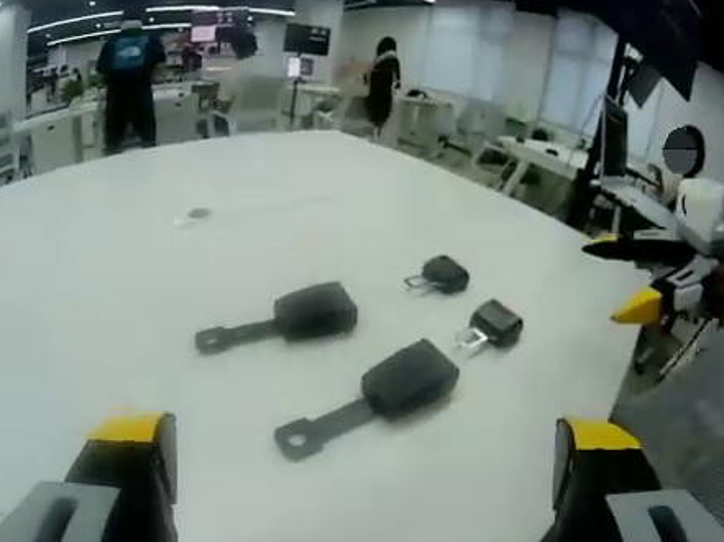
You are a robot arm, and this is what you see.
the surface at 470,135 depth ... 416.2 centimeters
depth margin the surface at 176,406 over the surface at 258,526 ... 6.4 centimeters
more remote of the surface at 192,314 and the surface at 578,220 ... the surface at 578,220
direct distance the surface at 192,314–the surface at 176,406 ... 11.6 centimeters
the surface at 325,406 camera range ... 26.4 centimeters
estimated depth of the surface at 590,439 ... 7.9 centimeters
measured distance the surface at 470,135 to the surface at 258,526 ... 468.1 centimeters
